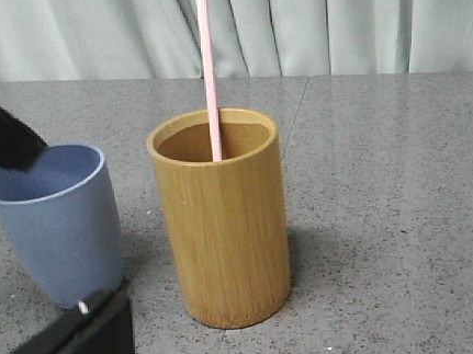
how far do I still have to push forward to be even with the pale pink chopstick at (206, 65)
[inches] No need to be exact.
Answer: It's 9 inches.
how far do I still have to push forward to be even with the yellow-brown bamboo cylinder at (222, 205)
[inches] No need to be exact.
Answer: It's 8 inches.
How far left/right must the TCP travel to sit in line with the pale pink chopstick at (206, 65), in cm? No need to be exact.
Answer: For the pale pink chopstick at (206, 65): 6 centimetres left.
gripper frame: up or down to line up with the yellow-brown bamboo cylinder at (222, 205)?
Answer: In the gripper's frame, pointing straight at the yellow-brown bamboo cylinder at (222, 205) requires the gripper to move down.
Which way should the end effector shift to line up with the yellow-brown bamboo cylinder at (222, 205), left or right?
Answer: Pretty sure it's left.
